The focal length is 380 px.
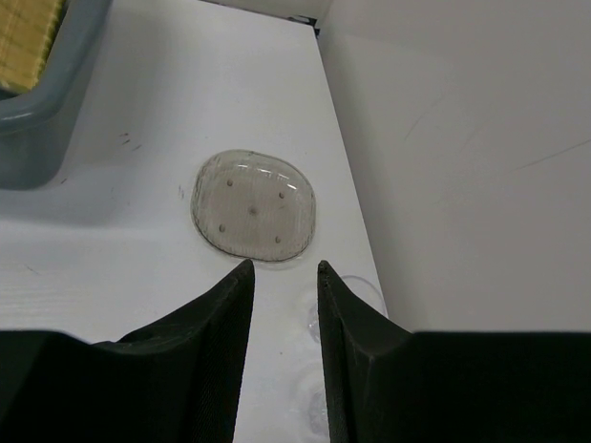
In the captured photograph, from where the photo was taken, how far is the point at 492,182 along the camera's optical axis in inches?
13.47

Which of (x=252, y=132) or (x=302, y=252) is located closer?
(x=302, y=252)

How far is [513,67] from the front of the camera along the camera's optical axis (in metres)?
0.322

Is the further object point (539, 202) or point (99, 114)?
point (99, 114)

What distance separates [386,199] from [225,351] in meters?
0.420

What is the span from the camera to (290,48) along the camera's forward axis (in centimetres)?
61.4

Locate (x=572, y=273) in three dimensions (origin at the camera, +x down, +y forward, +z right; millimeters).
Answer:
(39, 275, 207)

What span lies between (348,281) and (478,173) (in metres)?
0.184

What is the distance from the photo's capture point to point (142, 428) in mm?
56

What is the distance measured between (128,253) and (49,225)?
0.254 ft

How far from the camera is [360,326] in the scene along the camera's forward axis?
3.26 inches

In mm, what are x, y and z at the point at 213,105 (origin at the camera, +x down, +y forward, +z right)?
(-155, 499, -109)

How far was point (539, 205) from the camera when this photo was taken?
299mm

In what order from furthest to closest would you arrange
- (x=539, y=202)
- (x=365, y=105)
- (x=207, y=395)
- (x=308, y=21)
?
(x=308, y=21) → (x=365, y=105) → (x=539, y=202) → (x=207, y=395)

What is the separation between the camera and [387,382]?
47 millimetres

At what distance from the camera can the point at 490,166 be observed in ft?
1.127

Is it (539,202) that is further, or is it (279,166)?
(279,166)

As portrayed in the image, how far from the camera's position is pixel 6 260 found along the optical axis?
1.099 ft

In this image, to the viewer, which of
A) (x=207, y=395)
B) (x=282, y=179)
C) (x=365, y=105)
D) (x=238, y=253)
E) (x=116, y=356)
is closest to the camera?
(x=116, y=356)

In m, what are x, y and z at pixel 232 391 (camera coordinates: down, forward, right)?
(0.051, 0.111, -0.019)

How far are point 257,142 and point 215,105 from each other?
3.03 inches

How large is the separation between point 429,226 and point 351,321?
0.360 metres

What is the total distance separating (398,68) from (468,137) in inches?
6.28
